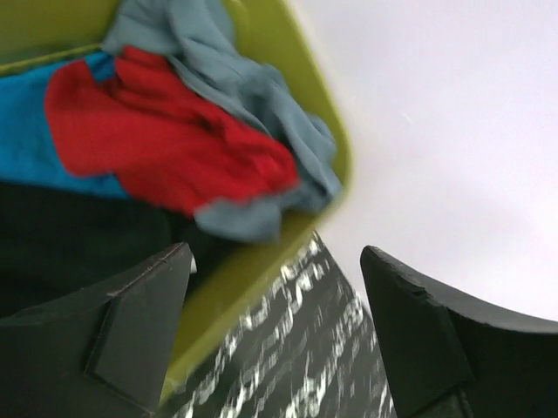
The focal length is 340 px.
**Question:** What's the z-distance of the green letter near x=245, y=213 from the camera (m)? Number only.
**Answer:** no green letter in view

**Question:** How much is the distance from the tangled red t-shirt near x=170, y=144 to the spot at pixel x=259, y=129 (m)? Number only.
**Answer:** 0.105

